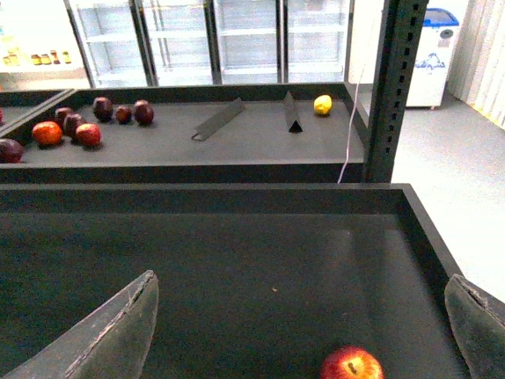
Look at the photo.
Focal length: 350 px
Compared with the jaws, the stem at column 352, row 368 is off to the right.
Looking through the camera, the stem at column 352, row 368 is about 42.8 cm away.
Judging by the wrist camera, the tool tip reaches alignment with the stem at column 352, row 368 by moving down.
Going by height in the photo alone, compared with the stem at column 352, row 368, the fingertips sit higher.
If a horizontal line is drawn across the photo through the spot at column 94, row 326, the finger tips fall above it.
